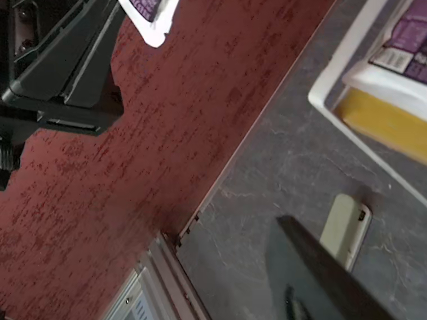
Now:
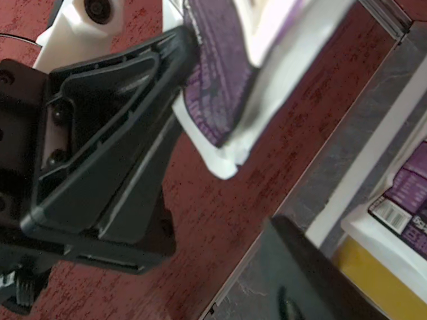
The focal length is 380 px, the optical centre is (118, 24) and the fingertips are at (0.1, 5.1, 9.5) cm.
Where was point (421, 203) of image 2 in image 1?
[421, 42]
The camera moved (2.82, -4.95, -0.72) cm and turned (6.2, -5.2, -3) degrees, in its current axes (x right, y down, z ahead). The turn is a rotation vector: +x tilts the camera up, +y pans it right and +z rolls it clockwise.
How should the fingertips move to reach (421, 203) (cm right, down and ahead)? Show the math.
Same point in image 1: (421, 42)
Lens distortion: small, but non-square pixels can throw off triangulation
Depth ≈ 20.9 cm
Right of the camera ≈ 16.7 cm
Down from the camera ≈ 9.2 cm
Offset = (right, down, depth) − fingertips = (16.7, 9.2, 20.9) − (0.1, 5.1, 9.5) = (16.6, 4.1, 11.4) cm
Would the fingertips close on that exact spot? no
